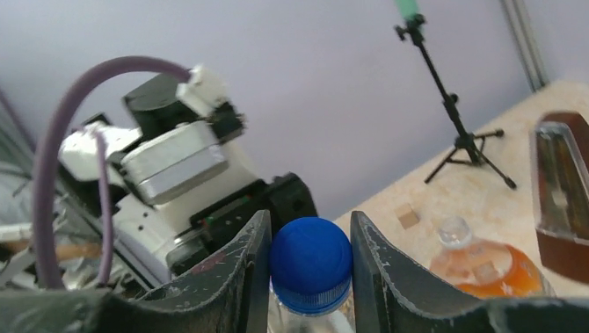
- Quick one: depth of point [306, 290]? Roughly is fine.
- 12 cm
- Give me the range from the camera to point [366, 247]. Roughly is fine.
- 11 cm
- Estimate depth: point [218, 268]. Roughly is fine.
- 9 cm
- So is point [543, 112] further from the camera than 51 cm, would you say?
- Yes
